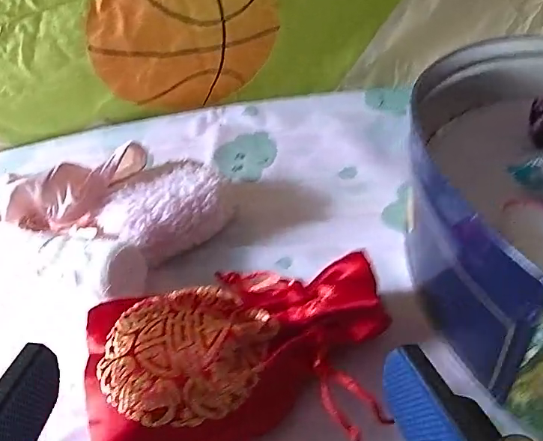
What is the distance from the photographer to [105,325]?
0.581ft

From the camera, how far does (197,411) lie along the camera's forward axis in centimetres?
13.8

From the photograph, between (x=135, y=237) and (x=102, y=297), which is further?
(x=135, y=237)

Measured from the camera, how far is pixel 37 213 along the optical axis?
0.773ft

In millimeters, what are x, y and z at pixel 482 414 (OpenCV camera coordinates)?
(45, 39, 82)

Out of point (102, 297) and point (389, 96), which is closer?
point (102, 297)

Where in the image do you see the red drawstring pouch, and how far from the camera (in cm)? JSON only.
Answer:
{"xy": [207, 367], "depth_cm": 14.7}

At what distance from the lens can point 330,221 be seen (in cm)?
24.8

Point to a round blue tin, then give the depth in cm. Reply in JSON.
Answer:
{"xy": [477, 299], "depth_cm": 13.8}

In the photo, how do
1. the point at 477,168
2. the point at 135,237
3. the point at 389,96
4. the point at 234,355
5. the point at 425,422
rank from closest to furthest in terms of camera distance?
1. the point at 425,422
2. the point at 234,355
3. the point at 135,237
4. the point at 477,168
5. the point at 389,96

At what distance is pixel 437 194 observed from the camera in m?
0.152

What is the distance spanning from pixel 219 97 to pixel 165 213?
179mm

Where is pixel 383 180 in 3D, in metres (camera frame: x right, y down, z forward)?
(0.067, -0.024, 0.271)

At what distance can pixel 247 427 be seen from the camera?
0.142 m

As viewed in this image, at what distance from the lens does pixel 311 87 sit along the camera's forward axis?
0.373 metres

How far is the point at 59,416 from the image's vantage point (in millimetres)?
169

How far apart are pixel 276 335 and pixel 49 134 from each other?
33.1 centimetres

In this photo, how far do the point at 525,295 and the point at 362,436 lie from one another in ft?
0.249

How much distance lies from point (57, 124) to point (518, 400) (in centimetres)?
39.9
